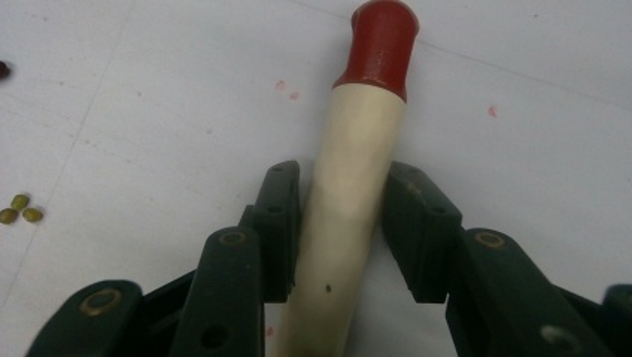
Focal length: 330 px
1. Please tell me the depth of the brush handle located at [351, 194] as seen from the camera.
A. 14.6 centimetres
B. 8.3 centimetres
B
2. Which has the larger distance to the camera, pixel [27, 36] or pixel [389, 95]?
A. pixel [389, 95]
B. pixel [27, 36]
B
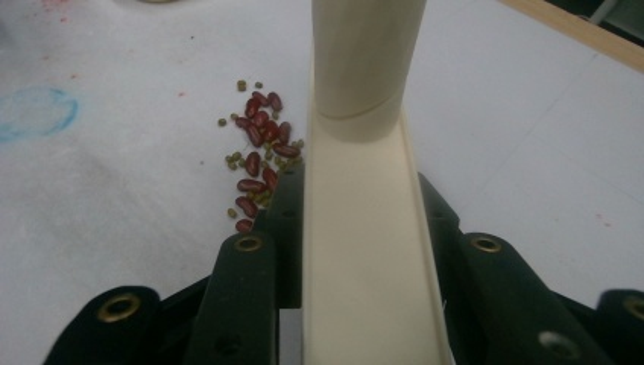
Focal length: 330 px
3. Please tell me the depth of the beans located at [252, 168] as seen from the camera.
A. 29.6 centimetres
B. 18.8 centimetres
B
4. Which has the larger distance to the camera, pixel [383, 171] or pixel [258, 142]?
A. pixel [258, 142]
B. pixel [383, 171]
A
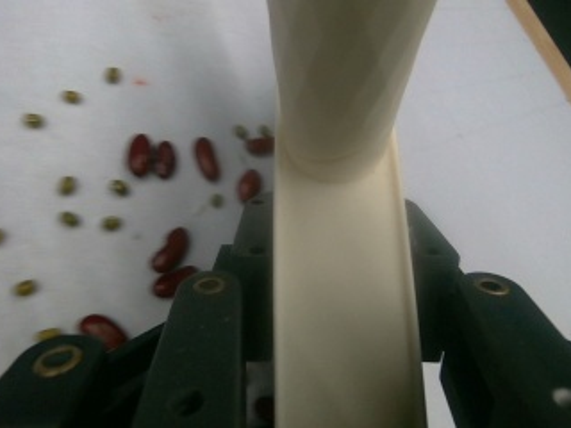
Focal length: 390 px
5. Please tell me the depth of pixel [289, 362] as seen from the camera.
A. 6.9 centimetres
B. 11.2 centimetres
A
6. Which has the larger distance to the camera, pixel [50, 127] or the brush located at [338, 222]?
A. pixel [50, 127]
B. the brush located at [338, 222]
A
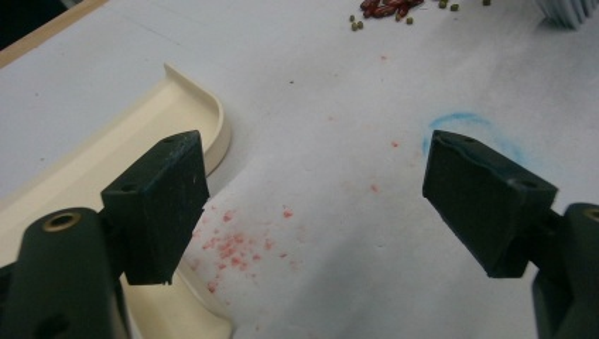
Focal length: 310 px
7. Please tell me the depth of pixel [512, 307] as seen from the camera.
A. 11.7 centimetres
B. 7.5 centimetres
A
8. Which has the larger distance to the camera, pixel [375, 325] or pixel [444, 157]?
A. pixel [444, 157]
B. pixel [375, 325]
B
